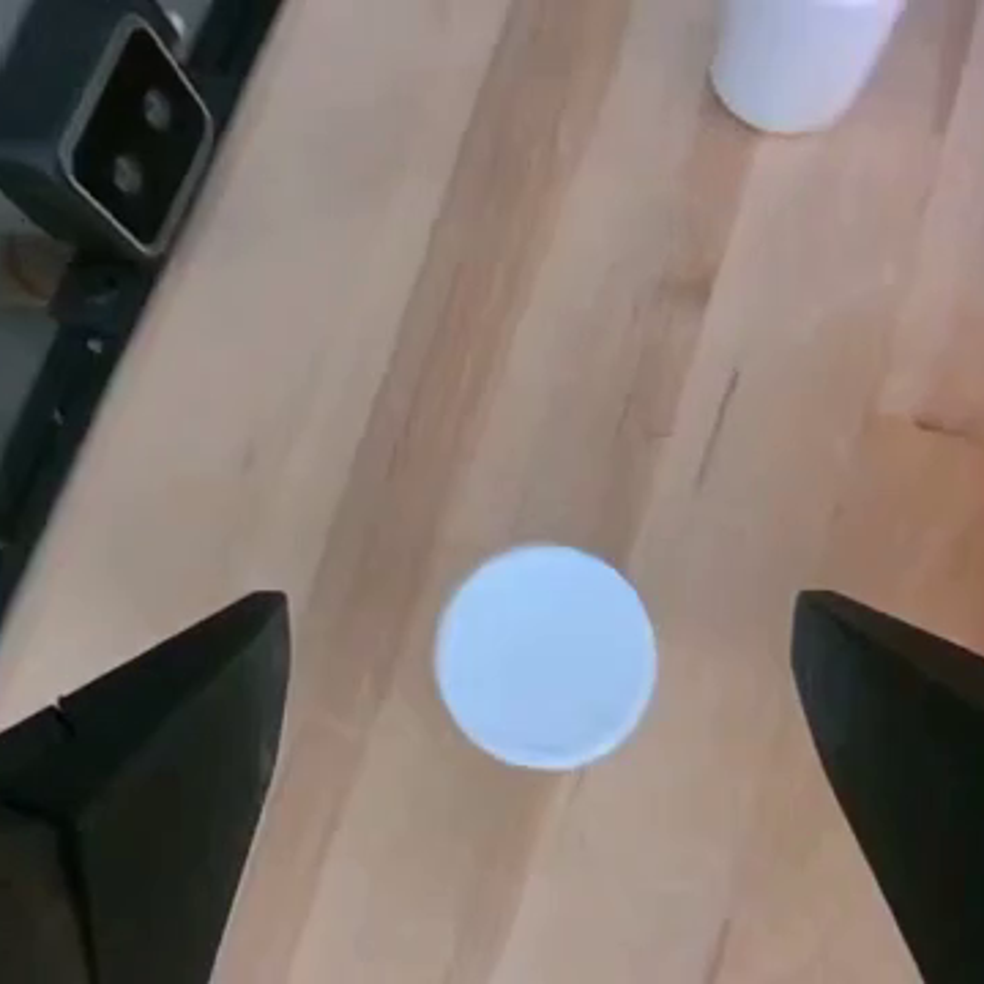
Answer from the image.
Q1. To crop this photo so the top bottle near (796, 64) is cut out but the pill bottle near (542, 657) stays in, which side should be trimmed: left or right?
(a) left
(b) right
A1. (b)

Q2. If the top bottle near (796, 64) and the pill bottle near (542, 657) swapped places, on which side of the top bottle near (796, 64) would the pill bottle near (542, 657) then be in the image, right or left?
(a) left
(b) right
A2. (b)

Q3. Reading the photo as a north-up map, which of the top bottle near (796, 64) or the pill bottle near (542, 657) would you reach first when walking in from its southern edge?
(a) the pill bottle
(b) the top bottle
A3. (a)

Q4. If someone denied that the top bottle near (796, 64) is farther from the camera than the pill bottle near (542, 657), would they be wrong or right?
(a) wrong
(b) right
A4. (a)

